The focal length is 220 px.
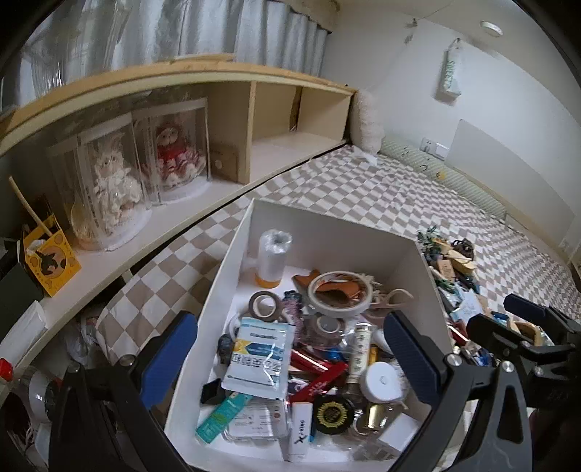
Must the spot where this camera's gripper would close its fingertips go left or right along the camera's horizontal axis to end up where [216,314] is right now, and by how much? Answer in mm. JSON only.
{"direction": "left", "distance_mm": 74}

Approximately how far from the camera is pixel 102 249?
298mm

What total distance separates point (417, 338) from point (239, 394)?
7.59 inches

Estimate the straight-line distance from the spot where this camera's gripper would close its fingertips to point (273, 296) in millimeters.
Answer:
160

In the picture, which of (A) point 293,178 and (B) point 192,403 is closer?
(B) point 192,403

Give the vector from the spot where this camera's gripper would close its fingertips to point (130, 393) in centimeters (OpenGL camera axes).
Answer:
(-5.1, -1.2, 8.3)

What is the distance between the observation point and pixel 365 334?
26.5 centimetres

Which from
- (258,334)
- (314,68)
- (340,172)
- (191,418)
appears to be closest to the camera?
(191,418)

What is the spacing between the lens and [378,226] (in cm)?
56.0

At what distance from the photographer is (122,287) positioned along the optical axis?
12.01 inches

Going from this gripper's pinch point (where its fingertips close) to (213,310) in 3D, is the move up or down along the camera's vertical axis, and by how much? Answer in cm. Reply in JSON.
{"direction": "down", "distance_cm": 2.3}

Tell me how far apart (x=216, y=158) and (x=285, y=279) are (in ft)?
1.131

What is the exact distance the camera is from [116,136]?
0.269 metres

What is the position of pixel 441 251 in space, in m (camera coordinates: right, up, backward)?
(0.402, -0.005, -0.486)

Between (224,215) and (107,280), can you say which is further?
(224,215)

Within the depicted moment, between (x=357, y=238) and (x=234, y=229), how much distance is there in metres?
0.235

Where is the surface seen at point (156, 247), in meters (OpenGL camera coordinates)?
(-0.235, 0.004, -0.351)

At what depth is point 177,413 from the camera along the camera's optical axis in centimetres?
11.4

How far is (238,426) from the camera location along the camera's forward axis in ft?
0.592

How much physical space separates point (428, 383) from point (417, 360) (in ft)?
0.041

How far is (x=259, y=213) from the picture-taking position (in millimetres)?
318

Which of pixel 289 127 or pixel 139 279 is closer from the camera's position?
pixel 139 279

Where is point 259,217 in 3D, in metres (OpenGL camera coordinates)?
(-0.042, 0.046, -0.322)

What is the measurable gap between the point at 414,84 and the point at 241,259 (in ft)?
4.367

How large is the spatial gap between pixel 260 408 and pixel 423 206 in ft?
2.694

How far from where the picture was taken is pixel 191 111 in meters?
0.374

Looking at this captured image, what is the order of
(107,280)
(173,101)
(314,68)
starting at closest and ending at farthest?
(107,280)
(173,101)
(314,68)
